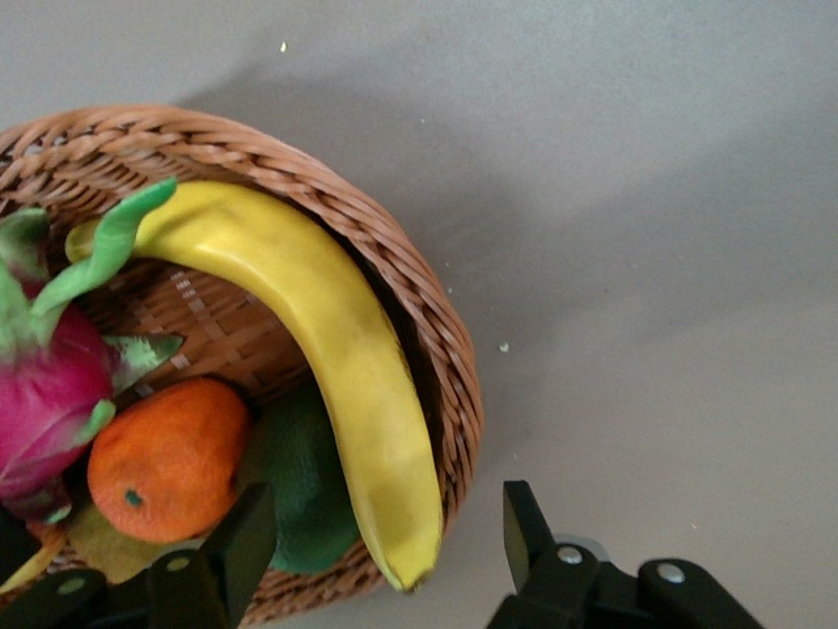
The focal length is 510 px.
[request] you're the gripper. is the banana seen at (327, 340) less than 3 centimeters from your fingertips? (Y/N)
[reply] N.
